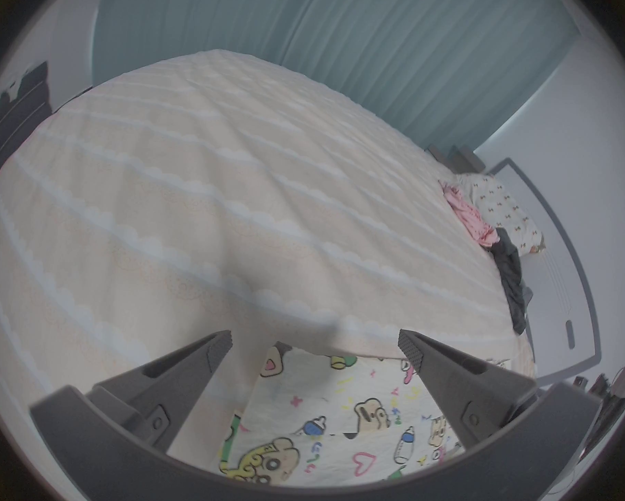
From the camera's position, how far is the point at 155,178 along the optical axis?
0.471ft

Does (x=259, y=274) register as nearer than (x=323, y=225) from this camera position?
Yes

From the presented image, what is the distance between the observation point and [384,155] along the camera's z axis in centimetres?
45.6

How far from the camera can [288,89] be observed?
0.436 m

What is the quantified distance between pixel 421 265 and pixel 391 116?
128.5cm

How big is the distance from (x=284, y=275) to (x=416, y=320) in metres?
0.185

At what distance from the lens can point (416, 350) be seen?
0.074 m

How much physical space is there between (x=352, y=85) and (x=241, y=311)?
4.435 feet

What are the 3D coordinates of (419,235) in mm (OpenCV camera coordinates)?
(211, -29, 317)

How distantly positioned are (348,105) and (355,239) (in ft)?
2.532

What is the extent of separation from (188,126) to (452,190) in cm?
85.7

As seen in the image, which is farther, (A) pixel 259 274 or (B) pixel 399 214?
(B) pixel 399 214

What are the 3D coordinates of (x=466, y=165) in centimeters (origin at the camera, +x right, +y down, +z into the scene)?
(127.2, -69.9, 108.3)

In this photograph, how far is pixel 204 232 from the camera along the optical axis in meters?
0.145

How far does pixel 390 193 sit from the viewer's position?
0.344 metres

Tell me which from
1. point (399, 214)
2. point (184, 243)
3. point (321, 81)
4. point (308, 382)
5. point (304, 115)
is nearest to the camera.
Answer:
point (308, 382)

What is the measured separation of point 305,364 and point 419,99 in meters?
1.539

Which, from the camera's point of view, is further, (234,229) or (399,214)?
(399,214)

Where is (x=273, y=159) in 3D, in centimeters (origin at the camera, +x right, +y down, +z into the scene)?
(-5.6, -13.1, 23.5)

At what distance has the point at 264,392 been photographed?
9.3 cm

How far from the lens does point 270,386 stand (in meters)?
0.096

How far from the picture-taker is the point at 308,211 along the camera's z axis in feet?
0.703

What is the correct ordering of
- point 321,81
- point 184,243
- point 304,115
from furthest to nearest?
point 321,81 > point 304,115 > point 184,243
